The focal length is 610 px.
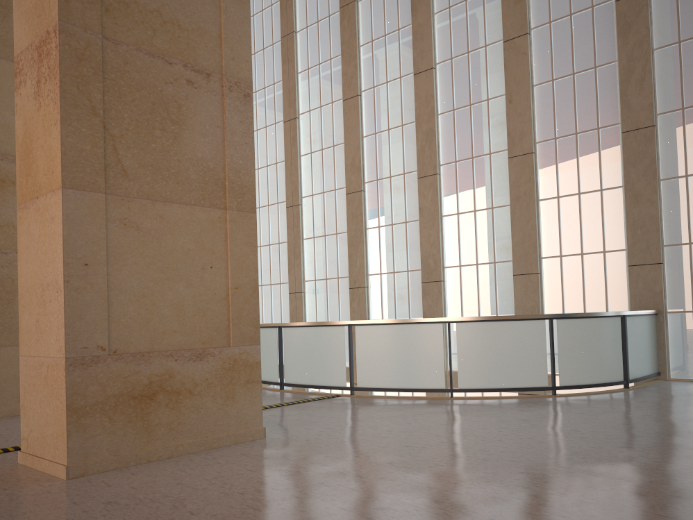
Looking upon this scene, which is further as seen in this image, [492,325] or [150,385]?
[492,325]

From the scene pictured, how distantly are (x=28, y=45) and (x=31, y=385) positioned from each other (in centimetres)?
452

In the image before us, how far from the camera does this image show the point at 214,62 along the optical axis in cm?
947

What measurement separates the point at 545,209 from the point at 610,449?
36.0 ft

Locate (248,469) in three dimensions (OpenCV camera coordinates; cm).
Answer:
(-121, 257, 738)

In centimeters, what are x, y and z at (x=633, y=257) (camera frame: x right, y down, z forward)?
(743, -6, 1596)

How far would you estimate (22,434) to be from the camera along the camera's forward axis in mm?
8176

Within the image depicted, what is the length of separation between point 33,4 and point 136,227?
3.18 metres

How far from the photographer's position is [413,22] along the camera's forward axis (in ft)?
69.7

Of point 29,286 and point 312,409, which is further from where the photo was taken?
point 312,409

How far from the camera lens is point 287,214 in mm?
25132

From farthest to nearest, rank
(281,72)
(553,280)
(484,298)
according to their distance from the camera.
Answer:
1. (281,72)
2. (484,298)
3. (553,280)

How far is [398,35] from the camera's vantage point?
21804 mm

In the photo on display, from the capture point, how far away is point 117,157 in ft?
26.7

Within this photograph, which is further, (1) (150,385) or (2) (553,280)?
(2) (553,280)

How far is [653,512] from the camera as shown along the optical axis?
17.4 feet

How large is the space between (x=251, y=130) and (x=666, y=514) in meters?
7.60

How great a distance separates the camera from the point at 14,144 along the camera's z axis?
532 inches

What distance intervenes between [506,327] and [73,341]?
8.91 meters

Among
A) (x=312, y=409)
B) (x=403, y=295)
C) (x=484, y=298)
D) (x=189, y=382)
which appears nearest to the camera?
(x=189, y=382)

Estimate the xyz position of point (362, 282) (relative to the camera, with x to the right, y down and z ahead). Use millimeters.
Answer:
(590, 836, 22210)

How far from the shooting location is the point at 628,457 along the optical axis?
291 inches

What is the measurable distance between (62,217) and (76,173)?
1.94ft
